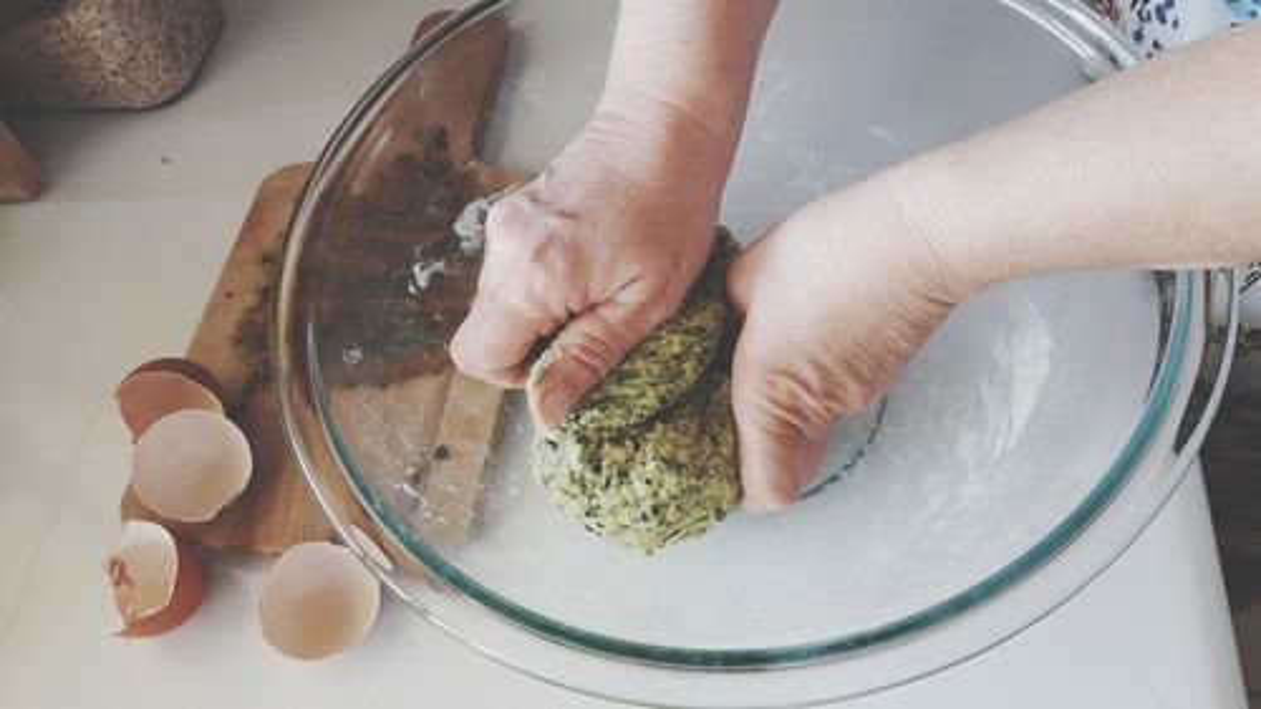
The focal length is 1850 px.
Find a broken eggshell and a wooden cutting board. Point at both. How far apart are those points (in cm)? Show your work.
Broken eggshell: pixel (152, 579), depth: about 74.2 cm
Wooden cutting board: pixel (419, 397), depth: about 72.5 cm
Difference across the image: about 13.1 cm
Depth difference = 74.2 - 72.5 = 1.7 cm
Total distance = sqrt(difference across the image^2 + depth difference^2) = sqrt(13.1^2 + 1.7^2) = 13.2 cm
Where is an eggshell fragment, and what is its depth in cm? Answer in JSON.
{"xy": [190, 465], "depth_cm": 75.4}
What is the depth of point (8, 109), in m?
0.90
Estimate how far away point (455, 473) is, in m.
0.72
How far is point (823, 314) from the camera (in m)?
0.62
